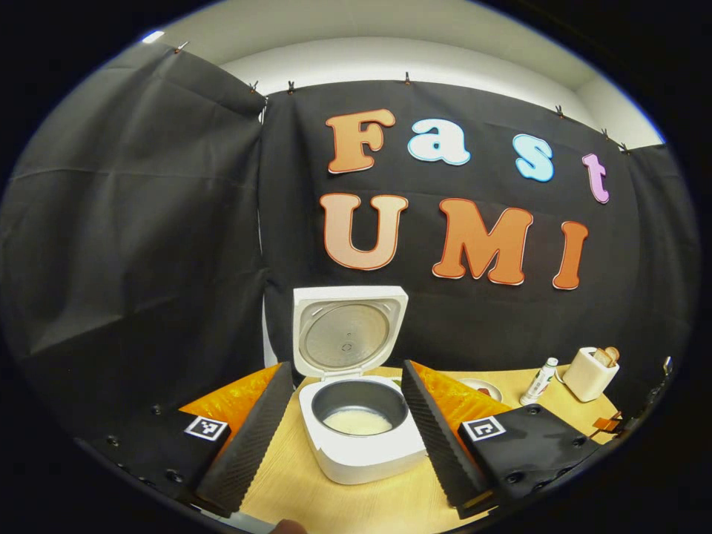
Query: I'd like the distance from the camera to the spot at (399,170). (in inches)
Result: 32.2 in.
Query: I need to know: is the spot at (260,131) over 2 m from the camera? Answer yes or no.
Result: No.
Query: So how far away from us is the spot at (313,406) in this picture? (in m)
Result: 0.410 m.
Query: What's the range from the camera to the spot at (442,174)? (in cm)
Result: 76.8 cm.
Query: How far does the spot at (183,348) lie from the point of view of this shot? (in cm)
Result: 55.0 cm.
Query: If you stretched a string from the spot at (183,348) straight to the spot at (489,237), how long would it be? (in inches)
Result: 42.6 in.
